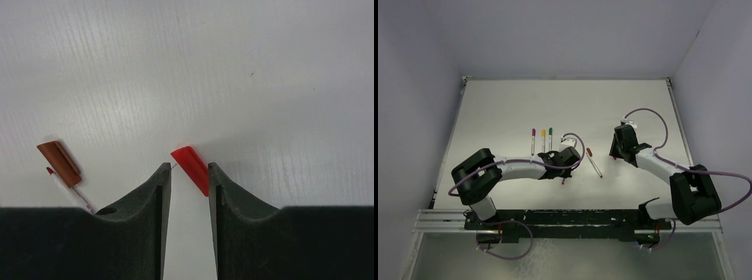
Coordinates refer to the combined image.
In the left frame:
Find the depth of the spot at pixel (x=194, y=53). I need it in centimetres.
15.3 centimetres
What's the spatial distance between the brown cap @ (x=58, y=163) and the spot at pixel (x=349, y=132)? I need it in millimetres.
212 millimetres
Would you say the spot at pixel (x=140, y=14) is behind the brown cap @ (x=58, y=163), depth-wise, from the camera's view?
no
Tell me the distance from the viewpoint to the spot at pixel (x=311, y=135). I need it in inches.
6.1 inches
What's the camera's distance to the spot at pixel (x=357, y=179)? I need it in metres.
0.157 metres
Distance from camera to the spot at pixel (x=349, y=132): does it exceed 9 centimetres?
yes
